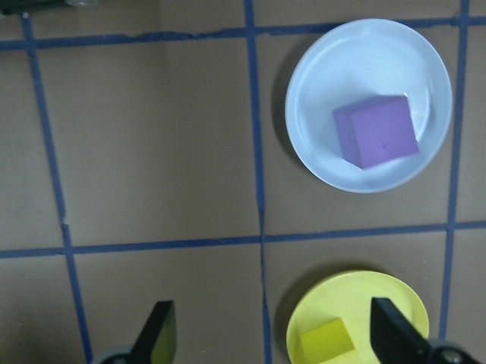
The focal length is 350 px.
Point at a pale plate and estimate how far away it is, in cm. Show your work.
Position in the image: (326, 83)
Opposite edges: (369, 19), (369, 191)
Size in the image = 191 - 19 = 172 px
Physical size: about 19.0 cm
Depth = focal length * physical size / size in the image = 350 * 19.0 / 172 = 38.7 cm
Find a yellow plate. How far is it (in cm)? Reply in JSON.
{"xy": [358, 303], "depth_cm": 45.6}
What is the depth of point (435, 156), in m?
0.419
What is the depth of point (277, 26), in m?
0.382
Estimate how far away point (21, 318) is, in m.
0.459
